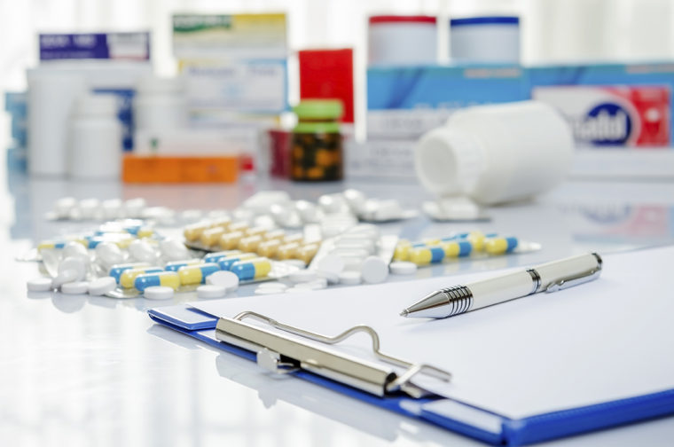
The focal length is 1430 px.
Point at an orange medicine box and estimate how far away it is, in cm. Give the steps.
Pixel: (180, 168)
Endpoints: (122, 168), (238, 168)
Span in pixels = 238 - 122 = 116 px
Real span ≈ 10.0 cm
Distance from the camera = focal length × real span / span in pixels = 1430 × 10.0 / 116 = 123.3 cm
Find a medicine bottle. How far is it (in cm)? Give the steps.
Pixel: (496, 152)
Endpoints: (416, 165), (572, 140)
Span in pixels = √((572 - 416)² + (165 - 140)²) = 158 px
Real span ≈ 11.7 cm
Distance from the camera = focal length × real span / span in pixels = 1430 × 11.7 / 158 = 105.9 cm
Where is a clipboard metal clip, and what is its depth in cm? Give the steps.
Pixel: (324, 357)
Endpoints: (215, 327), (448, 380)
Span in pixels = √((448 - 215)² + (380 - 327)²) = 239 px
Real span ≈ 10.4 cm
Distance from the camera = focal length × real span / span in pixels = 1430 × 10.4 / 239 = 62.2 cm
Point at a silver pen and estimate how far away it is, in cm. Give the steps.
Pixel: (508, 286)
Endpoints: (400, 313), (600, 263)
Span in pixels = √((600 - 400)² + (313 - 263)²) = 206 px
Real span ≈ 10.0 cm
Distance from the camera = focal length × real span / span in pixels = 1430 × 10.0 / 206 = 69.4 cm
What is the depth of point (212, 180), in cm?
124.2
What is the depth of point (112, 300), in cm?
75.1
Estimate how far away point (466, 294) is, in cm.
67.4
